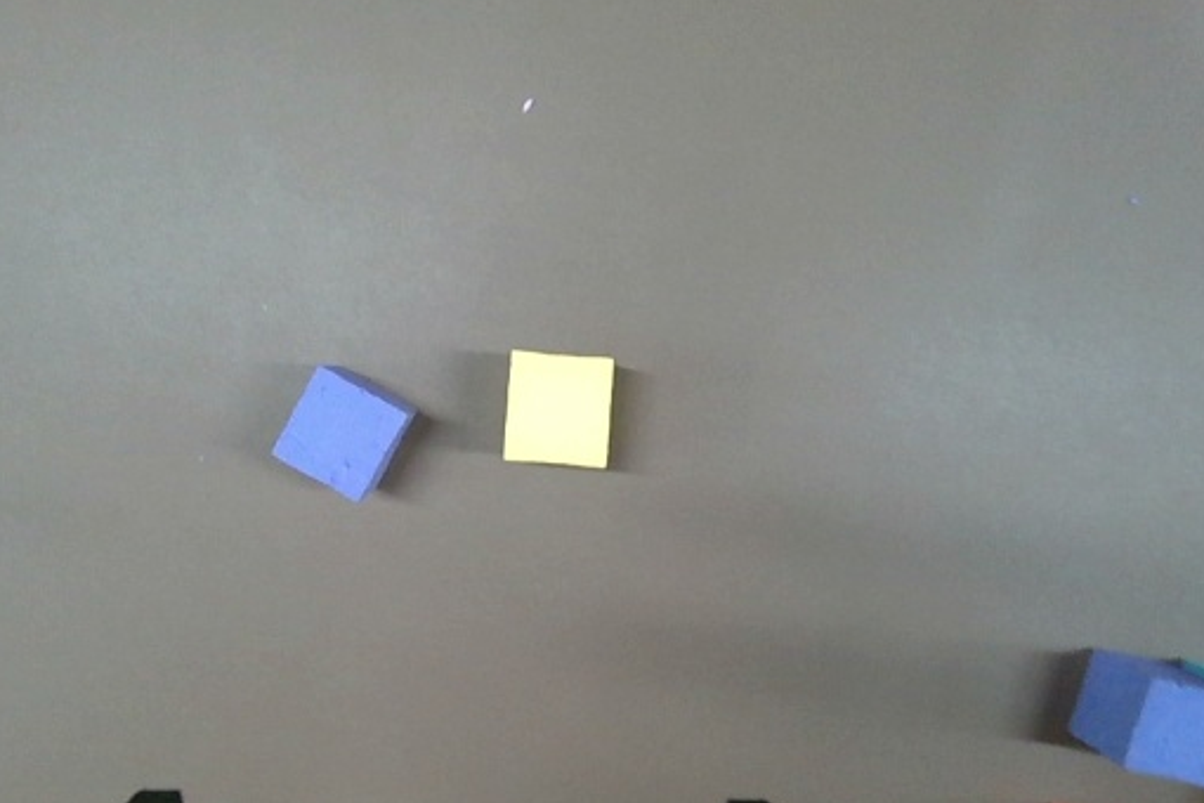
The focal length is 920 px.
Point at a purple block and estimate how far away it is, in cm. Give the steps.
Pixel: (1148, 714)
Opposite edges: (1139, 770), (1171, 666)
Size in the image = sqrt((1171 - 1139)**2 + (770 - 666)**2) = 109 px
True size ~ 6.6 cm
Distance from the camera = focal length * true size / size in the image = 920 * 6.6 / 109 = 55.7 cm
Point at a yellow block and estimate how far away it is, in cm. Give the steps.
Pixel: (560, 390)
Opposite edges: (555, 464), (562, 356)
Size in the image = sqrt((562 - 555)**2 + (464 - 356)**2) = 108 px
True size ~ 6.3 cm
Distance from the camera = focal length * true size / size in the image = 920 * 6.3 / 108 = 53.7 cm
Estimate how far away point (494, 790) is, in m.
0.62
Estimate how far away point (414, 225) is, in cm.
57.7
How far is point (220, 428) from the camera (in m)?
0.60
